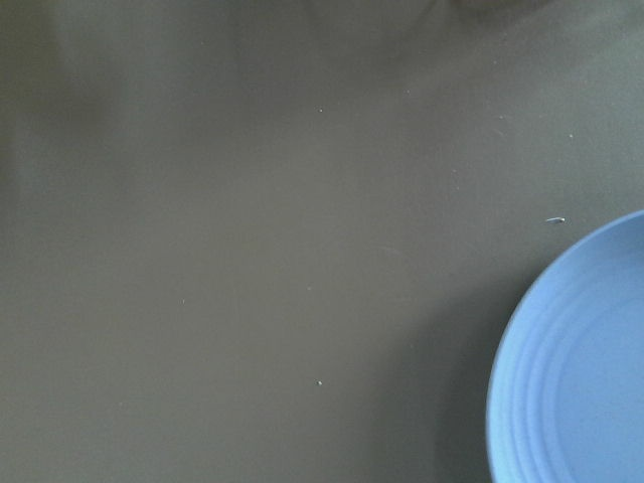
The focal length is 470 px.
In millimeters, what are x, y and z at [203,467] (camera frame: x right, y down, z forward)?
(-65, 124, 258)

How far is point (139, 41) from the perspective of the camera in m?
0.279

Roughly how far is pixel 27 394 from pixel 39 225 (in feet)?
0.318

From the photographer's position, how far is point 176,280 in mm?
267

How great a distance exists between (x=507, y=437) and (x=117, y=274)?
23.1cm

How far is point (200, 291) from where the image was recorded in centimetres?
26.6

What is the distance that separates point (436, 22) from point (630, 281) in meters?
0.183

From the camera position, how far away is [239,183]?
0.888 feet

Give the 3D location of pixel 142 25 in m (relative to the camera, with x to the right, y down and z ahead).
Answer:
(-0.108, -0.131, 0.280)

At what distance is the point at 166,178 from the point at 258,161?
5.4 cm

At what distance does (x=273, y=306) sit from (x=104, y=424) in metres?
0.116

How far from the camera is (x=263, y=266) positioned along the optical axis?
0.266 meters

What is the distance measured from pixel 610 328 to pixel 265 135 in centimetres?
22.2

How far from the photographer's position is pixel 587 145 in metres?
0.265

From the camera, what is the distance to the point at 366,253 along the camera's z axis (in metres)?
0.265

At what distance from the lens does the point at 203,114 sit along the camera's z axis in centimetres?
27.5

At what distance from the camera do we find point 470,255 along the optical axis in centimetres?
26.3

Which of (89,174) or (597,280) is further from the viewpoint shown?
(89,174)

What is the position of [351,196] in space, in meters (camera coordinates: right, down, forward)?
(0.017, -0.027, 0.268)
